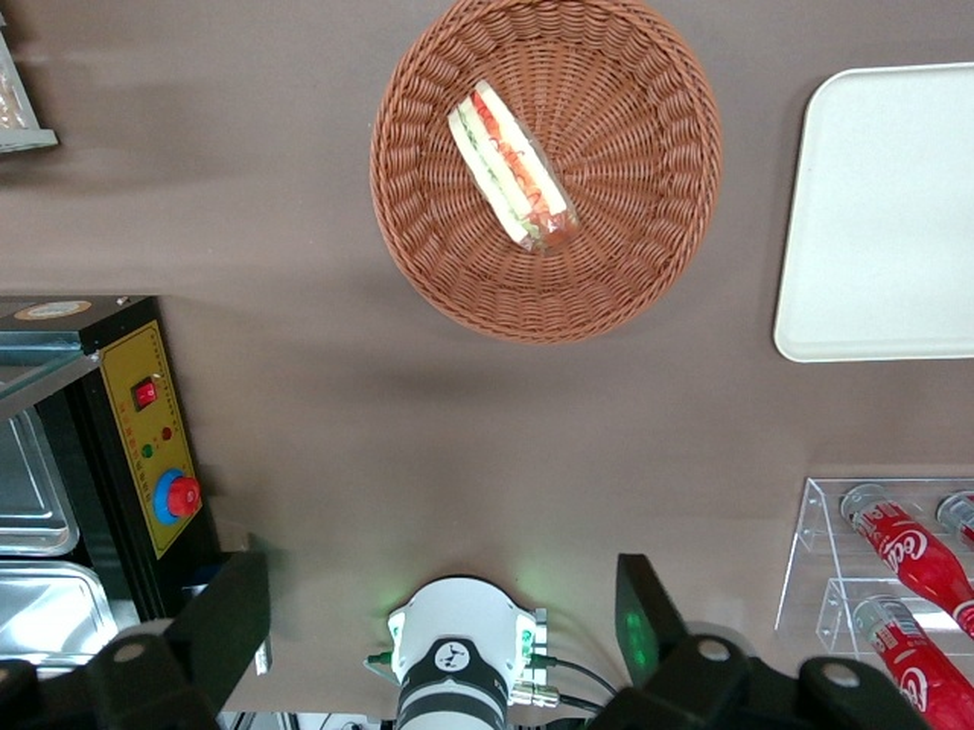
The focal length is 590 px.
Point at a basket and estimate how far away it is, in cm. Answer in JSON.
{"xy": [600, 76], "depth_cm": 50.2}
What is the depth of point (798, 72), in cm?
50.6
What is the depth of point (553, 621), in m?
0.764
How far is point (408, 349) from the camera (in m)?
0.624
